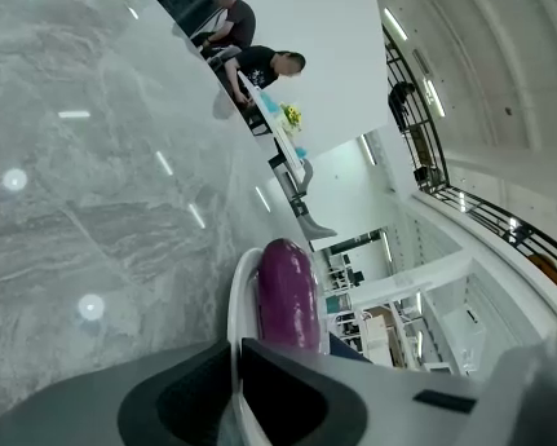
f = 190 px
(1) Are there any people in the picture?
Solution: Yes, in the background.
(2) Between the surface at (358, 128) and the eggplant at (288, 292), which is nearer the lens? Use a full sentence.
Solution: Of the eggplant at (288, 292) and the surface at (358, 128), the camera is closer to the eggplant at (288, 292).
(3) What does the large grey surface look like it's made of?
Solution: It looks like polished marble or a marble-patterned stone.
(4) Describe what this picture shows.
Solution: A tilted wrist-camera view shows a gripper close to a shiny purple eggplant in a white dish on a grey marbled surface, with people at a table and a bright, high-ceilinged room behind.
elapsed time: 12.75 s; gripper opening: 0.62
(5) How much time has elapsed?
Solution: 12.75 s
